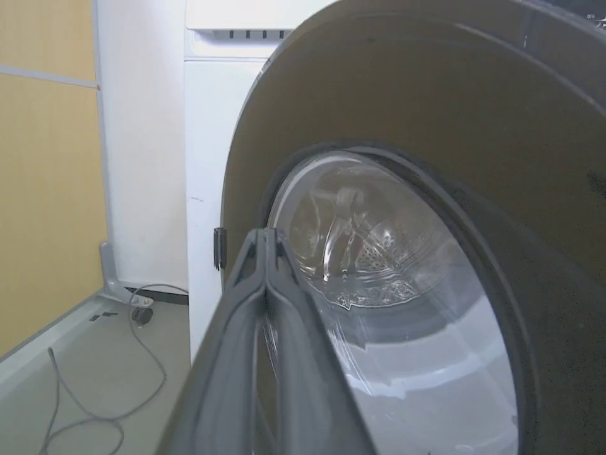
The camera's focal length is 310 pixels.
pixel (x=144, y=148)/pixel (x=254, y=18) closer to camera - pixel (x=254, y=18)
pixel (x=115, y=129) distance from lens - 0.95 metres
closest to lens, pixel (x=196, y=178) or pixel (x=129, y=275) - pixel (x=196, y=178)
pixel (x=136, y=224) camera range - 1.05 metres
